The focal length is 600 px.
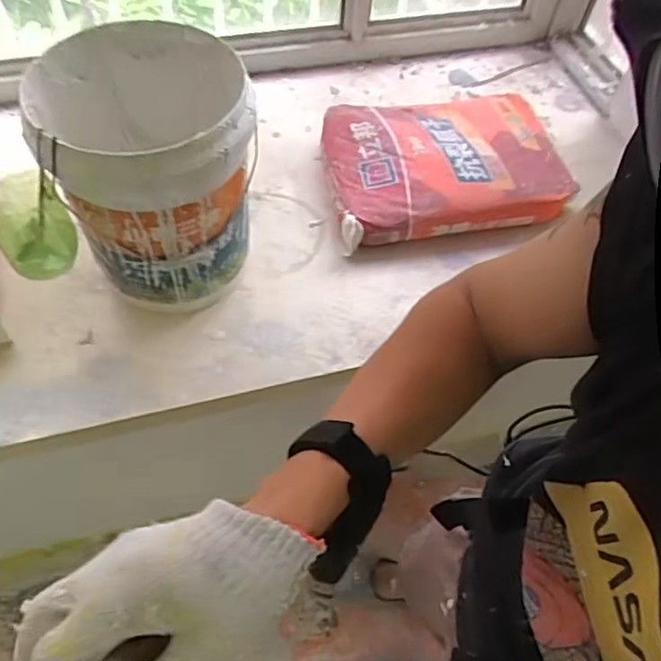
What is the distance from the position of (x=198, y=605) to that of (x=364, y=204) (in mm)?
909

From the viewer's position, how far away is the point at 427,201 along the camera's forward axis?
1.100 m

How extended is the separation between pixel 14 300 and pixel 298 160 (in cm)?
62.3

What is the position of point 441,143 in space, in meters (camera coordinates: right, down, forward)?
(0.219, -0.371, 1.184)

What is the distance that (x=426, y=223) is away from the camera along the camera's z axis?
1.118 m

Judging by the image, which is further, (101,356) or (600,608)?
(101,356)

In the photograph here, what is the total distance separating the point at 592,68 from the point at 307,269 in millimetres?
975

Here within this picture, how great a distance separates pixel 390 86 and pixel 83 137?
2.572 ft

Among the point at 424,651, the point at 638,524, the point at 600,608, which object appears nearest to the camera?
the point at 638,524

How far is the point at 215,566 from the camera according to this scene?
290 millimetres

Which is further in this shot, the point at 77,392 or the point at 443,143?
the point at 443,143

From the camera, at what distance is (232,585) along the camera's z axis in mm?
290

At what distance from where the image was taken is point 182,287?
38.21 inches

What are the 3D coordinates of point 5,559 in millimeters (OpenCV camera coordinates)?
(-735, 518, 1355)

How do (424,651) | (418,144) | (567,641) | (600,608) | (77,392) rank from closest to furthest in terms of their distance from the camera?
(600,608)
(567,641)
(77,392)
(418,144)
(424,651)

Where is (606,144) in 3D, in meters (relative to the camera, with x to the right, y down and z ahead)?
(0.610, -0.412, 1.321)

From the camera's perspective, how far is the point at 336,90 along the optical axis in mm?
1409

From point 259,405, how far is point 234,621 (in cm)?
69.9

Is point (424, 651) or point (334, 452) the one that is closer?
point (334, 452)

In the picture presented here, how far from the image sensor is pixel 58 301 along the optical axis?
3.332 ft

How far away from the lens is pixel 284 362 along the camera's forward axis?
97.2 centimetres

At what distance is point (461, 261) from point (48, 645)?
98.5 cm

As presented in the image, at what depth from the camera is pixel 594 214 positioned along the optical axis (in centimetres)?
32.8
